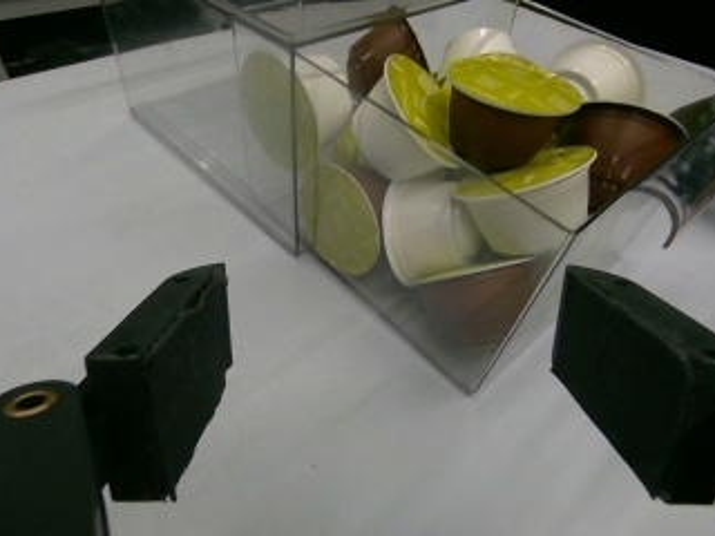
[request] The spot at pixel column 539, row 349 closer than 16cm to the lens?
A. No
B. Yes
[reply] A.
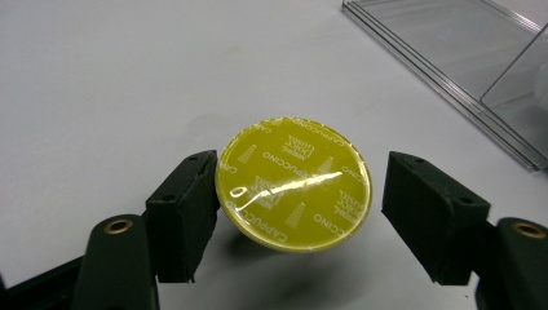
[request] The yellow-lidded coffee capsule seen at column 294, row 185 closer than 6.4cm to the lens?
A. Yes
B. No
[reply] B.
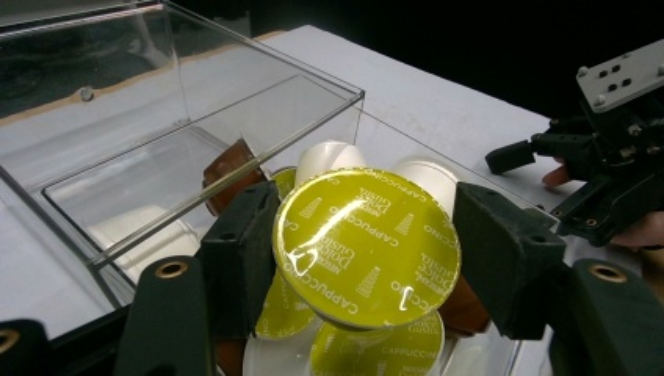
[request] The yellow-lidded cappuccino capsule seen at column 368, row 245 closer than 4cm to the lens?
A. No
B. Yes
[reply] A.
